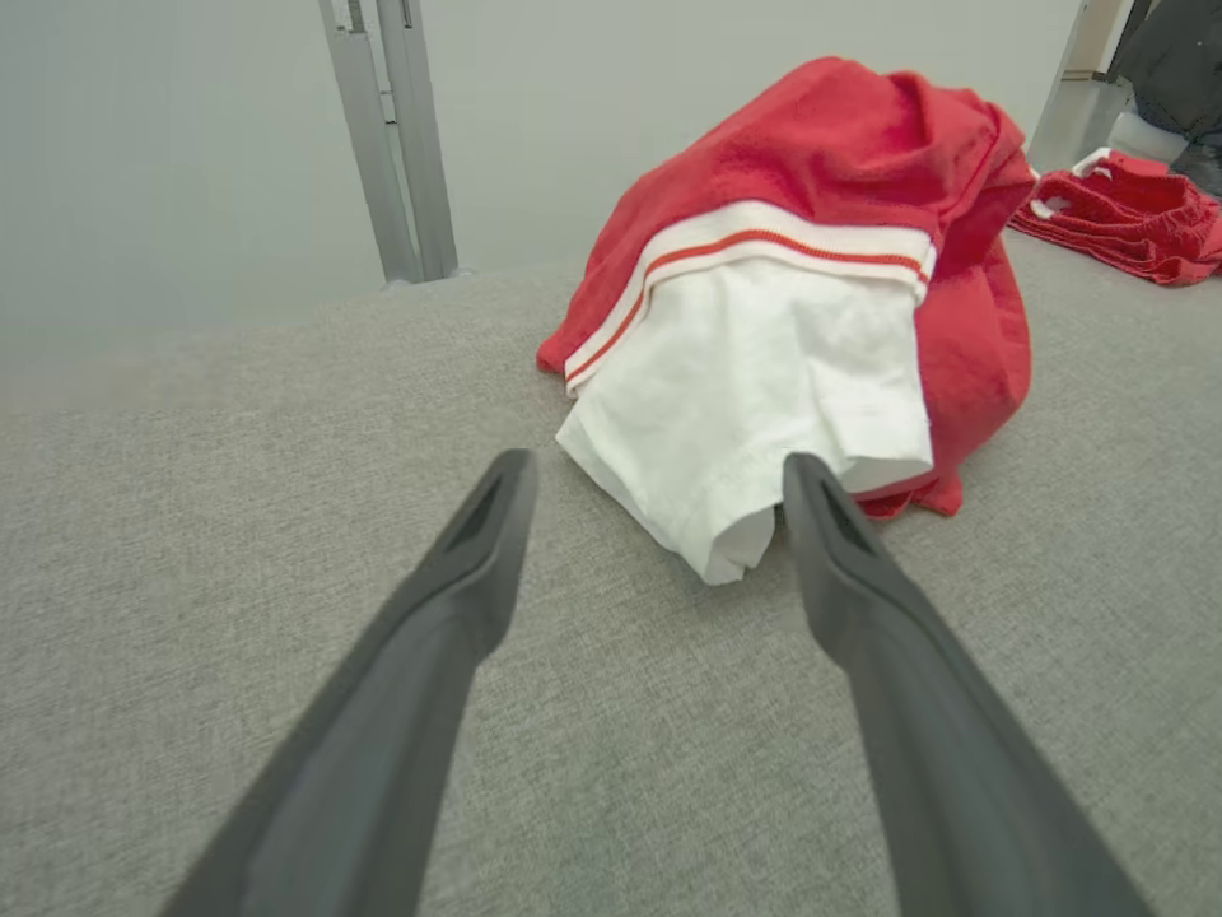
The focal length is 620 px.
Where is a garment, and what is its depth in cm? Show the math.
Pixel: (806, 293)
Edge pixels: (668, 550), (950, 88)
Span in pixels = √((950 - 668)² + (550 - 88)²) = 541 px
True span ≈ 15.1 cm
Depth = focal length · true span / span in pixels = 620 · 15.1 / 541 = 17.3 cm
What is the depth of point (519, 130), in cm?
62.6
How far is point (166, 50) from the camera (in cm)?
46.3
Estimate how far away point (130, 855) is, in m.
0.131
